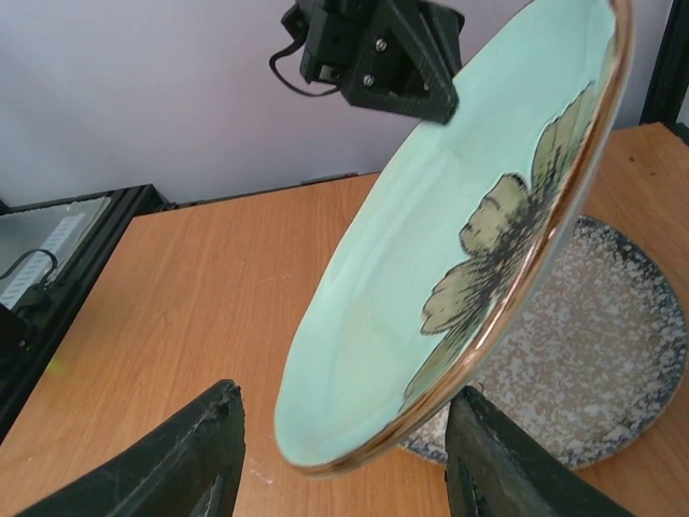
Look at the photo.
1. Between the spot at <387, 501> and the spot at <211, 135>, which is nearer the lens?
the spot at <387, 501>
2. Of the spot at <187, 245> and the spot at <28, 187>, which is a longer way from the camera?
the spot at <28, 187>
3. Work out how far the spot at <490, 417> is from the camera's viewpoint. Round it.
8cm
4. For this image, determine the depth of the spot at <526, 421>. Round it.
28cm
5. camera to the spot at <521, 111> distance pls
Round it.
16cm
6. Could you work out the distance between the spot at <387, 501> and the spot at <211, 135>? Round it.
51cm
